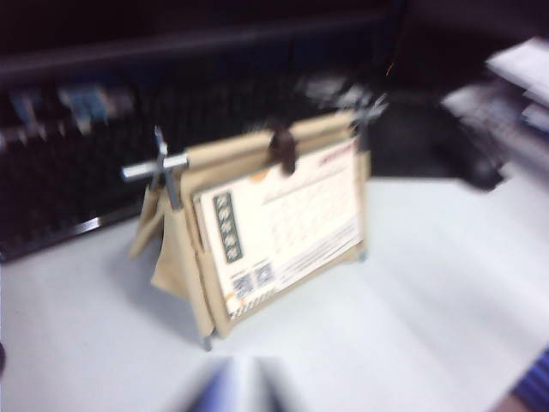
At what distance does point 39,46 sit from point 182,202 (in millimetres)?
199

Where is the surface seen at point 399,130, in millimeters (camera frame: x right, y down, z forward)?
(189, -122, 626)

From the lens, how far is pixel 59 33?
33.3cm

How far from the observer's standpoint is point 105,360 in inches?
11.79

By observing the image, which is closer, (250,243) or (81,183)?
(250,243)

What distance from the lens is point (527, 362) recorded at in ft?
1.18

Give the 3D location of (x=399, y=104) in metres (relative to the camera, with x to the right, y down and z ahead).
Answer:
(0.209, -0.183, 0.694)

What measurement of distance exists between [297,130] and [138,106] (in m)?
0.28

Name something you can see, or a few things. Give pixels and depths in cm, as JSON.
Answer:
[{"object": "calendar", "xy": [176, 267], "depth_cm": 30.0}]

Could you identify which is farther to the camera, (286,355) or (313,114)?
(313,114)

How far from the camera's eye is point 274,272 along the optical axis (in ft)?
1.11

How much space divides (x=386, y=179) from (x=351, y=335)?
0.26 meters

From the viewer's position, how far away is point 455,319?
0.38m

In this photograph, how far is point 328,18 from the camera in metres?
0.55

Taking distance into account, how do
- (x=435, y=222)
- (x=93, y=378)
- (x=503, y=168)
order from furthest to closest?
(x=503, y=168) → (x=435, y=222) → (x=93, y=378)

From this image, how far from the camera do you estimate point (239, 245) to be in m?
0.31

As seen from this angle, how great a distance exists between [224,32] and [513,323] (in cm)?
43.4

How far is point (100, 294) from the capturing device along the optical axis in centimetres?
34.0
